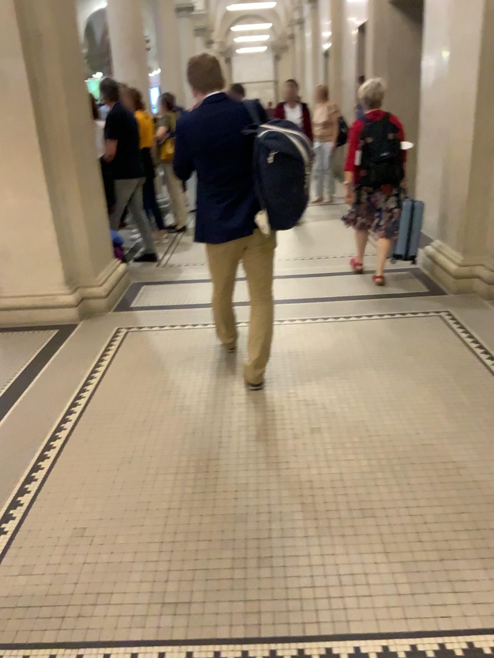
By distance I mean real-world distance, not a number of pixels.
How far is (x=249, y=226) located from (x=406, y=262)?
7.87ft

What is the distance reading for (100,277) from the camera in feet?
14.9

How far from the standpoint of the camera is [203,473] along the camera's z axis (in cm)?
236

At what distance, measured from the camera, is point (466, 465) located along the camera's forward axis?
2.29 metres

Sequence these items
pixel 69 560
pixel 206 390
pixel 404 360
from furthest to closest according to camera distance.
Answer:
1. pixel 404 360
2. pixel 206 390
3. pixel 69 560

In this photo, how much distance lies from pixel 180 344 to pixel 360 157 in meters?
2.04

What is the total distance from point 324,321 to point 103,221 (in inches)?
84.2

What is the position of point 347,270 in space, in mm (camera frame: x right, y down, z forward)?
(903, -520, 4984)

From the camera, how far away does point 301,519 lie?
207 cm

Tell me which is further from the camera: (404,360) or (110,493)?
(404,360)

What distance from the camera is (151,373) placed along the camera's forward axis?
130 inches

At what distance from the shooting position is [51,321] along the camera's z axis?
13.8ft

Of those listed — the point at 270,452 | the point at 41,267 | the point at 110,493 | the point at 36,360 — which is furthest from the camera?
the point at 41,267

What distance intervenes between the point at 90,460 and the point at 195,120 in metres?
1.71

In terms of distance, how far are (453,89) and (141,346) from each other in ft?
9.85

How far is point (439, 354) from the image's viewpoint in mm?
3307

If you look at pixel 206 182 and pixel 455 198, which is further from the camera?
pixel 455 198

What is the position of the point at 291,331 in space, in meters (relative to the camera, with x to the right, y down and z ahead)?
(0.29, 0.03, 3.77)

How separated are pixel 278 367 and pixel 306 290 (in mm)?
1436

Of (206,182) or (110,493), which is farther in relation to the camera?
(206,182)

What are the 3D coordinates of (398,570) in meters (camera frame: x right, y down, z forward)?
(0.50, 0.81, 1.81)

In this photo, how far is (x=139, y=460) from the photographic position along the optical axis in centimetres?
247

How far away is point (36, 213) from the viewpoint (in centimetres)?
406
